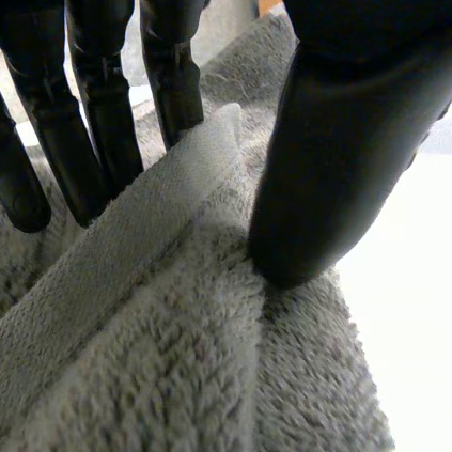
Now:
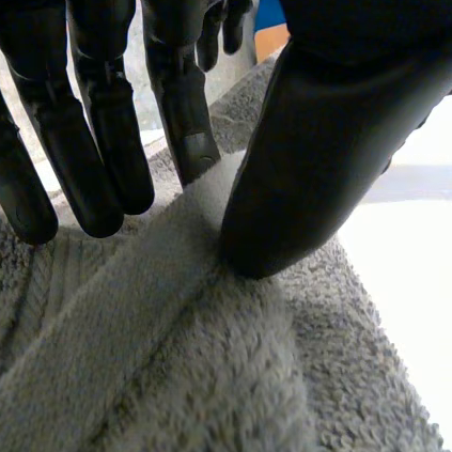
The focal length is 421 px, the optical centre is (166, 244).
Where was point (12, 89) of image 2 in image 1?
hidden
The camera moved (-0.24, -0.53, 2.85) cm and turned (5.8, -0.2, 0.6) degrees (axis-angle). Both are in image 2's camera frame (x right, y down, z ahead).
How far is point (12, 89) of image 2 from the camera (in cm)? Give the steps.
Match in image 1: hidden, so can't triangulate
Depth by eye ≈ 65.9 cm
